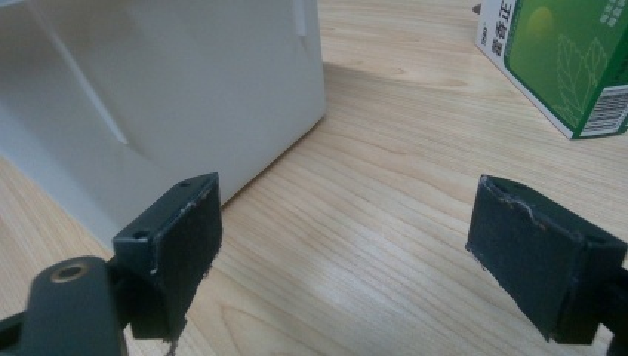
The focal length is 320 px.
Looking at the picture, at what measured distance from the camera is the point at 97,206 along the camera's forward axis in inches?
5.07

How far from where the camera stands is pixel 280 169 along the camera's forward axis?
20.1 cm

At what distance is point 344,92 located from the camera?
258 millimetres

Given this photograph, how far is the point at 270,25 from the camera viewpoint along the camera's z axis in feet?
0.522

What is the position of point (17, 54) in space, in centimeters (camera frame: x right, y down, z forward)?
(-8.3, -3.5, 9.0)

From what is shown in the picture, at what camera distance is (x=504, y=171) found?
17.6cm

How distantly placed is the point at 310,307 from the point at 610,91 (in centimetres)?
18.3

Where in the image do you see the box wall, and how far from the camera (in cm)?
[163,97], 12.9 cm

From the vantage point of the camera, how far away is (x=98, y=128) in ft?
0.372

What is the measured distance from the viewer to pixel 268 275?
0.150 m

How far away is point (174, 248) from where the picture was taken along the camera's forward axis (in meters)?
0.069

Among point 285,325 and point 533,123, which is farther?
point 533,123

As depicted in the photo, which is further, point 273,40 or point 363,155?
point 363,155

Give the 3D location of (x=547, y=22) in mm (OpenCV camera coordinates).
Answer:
(138, -91, 189)

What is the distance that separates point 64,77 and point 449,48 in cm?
28.9

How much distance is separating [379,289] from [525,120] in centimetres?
15.0

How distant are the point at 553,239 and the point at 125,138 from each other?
137 millimetres
